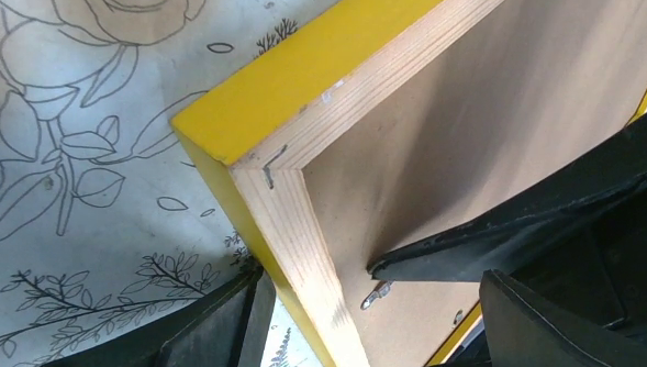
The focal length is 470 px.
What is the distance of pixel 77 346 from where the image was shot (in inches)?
4.53

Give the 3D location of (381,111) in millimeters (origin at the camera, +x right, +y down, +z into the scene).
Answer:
(17, -20, 135)

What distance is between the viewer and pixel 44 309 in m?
0.10

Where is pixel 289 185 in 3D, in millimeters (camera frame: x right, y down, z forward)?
(-7, 1, 107)

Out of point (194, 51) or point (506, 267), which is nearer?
point (194, 51)

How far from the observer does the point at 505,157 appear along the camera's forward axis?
24.3 centimetres

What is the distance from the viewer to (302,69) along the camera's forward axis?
0.340ft

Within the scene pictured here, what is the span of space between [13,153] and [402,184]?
0.12m

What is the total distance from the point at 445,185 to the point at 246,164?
0.416 ft

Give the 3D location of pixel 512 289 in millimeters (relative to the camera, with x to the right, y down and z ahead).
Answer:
(48, 27, 113)

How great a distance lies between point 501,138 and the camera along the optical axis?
0.731 feet

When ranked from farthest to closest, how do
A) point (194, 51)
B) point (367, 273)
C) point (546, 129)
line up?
point (546, 129) → point (367, 273) → point (194, 51)

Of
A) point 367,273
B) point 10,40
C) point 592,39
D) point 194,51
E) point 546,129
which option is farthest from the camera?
point 546,129

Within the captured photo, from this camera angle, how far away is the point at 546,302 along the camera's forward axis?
102 mm

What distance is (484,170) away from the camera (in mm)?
228

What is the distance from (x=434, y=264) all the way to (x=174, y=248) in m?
0.10

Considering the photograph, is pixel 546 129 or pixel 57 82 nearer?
pixel 57 82

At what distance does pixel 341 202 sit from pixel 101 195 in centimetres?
6.7

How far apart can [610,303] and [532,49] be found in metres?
0.11

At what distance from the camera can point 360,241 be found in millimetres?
169

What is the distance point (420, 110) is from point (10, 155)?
0.355 feet

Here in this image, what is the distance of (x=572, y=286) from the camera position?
0.17 meters

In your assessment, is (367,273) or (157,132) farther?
(367,273)
